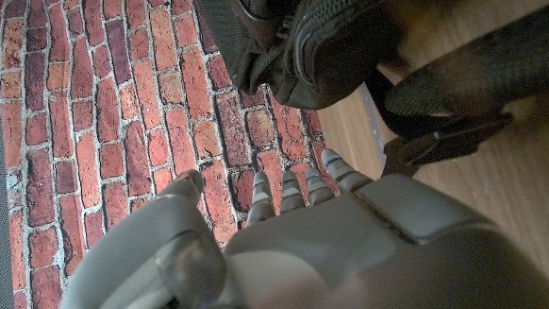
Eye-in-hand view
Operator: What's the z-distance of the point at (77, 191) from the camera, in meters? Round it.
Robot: 0.52 m
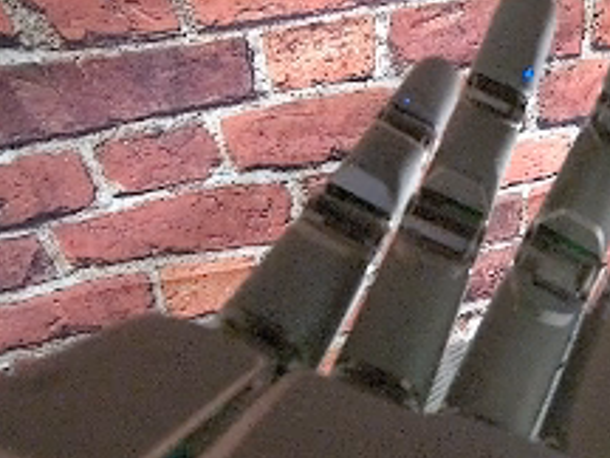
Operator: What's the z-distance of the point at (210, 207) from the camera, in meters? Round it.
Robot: 0.62 m
